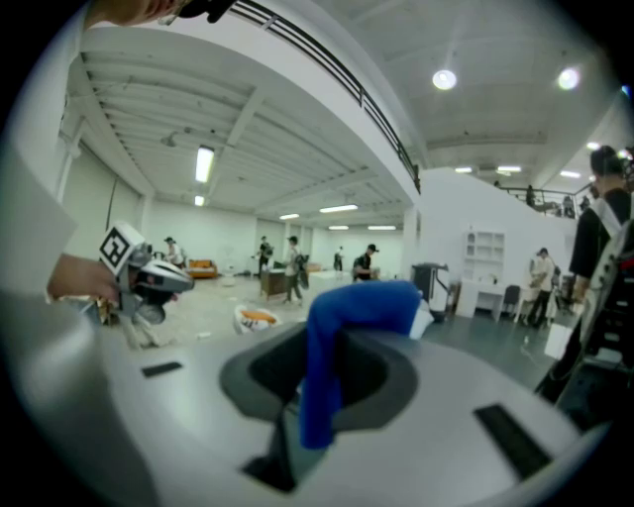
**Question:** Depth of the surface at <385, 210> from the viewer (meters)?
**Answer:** Roughly 3.957m

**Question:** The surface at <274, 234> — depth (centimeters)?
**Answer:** Roughly 668.8cm

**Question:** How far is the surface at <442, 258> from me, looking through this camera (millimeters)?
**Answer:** Roughly 3074mm

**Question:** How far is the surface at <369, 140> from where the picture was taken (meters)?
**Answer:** Roughly 1.420m

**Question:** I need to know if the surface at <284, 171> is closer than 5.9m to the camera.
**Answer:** Yes

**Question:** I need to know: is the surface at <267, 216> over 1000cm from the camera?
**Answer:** No

